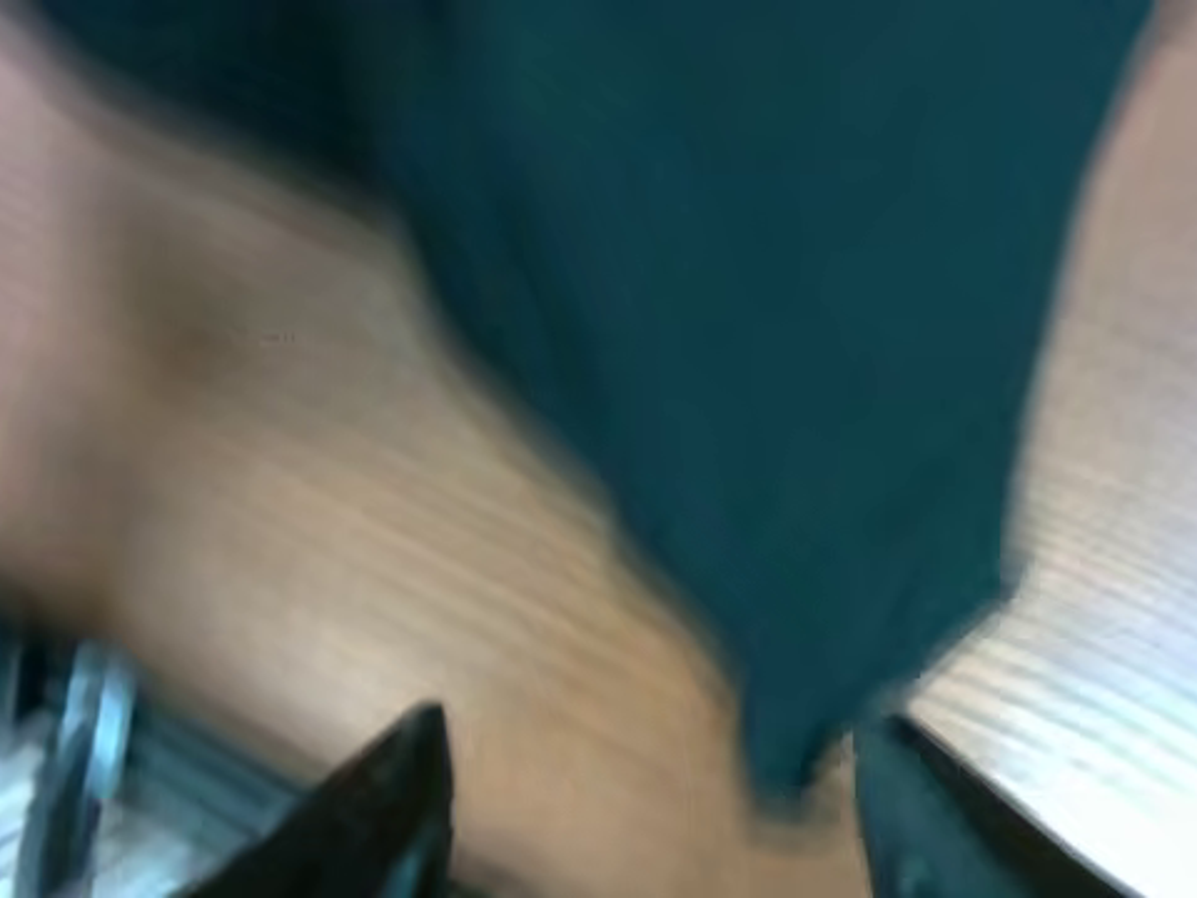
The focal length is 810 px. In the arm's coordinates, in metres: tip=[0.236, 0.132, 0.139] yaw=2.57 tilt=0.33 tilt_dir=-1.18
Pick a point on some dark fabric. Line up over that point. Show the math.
Dark fabric: pixel (726, 190)
Going straight down, the gripper lands at: (814, 452)
Error right in the picture ~ -0.027 m
Error up in the picture ~ 0.072 m
Picture right, in the arm's axes = (cos(yaw), sin(yaw)) = (cos(2.57), sin(2.57)) = (-0.841, 0.541)
Picture up, in the arm's axes = (-sin(yaw), cos(yaw)) = (-0.541, -0.841)
Move = error right * picture right + error up * picture up = -0.027 * (-0.841, 0.541) + 0.072 * (-0.541, -0.841) = (-0.016, -0.075) m
Target = tip + move = (0.236, 0.132) + (-0.016, -0.075) = (0.220, 0.057) m
Length of the move = sqrt((-0.016)**2 + (-0.075)**2) = 0.077 m
Lined up already (within 0.02 m)? 0.077 >= 0.02, so no
